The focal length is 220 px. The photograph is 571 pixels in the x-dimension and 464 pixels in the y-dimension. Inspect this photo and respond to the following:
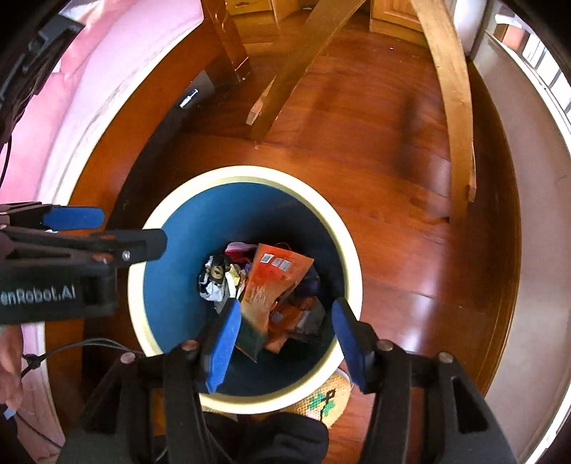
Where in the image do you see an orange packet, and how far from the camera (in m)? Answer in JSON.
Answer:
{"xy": [271, 282], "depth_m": 0.255}

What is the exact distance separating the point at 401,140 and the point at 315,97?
268 mm

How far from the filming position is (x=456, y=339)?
34.9 cm

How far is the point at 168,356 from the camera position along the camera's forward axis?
0.068 metres

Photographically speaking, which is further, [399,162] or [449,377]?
[399,162]

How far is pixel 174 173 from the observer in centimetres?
52.6

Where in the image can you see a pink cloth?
(71, 89)

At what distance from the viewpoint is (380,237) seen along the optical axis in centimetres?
42.1

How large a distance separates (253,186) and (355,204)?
11.32 inches

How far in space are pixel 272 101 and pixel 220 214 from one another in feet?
0.729

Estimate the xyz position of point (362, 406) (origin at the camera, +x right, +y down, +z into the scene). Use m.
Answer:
(0.162, 0.341, 0.350)

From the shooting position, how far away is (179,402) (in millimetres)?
47

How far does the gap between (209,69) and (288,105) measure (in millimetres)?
323

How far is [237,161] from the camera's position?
1.646 ft

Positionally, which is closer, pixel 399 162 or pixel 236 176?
pixel 236 176

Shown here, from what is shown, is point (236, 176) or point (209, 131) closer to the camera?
point (236, 176)

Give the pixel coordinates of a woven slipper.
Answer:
(321, 396)

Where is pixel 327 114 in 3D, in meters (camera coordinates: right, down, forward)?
(0.110, -0.348, 0.498)

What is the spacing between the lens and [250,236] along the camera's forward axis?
34.7cm

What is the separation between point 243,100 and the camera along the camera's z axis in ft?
1.814
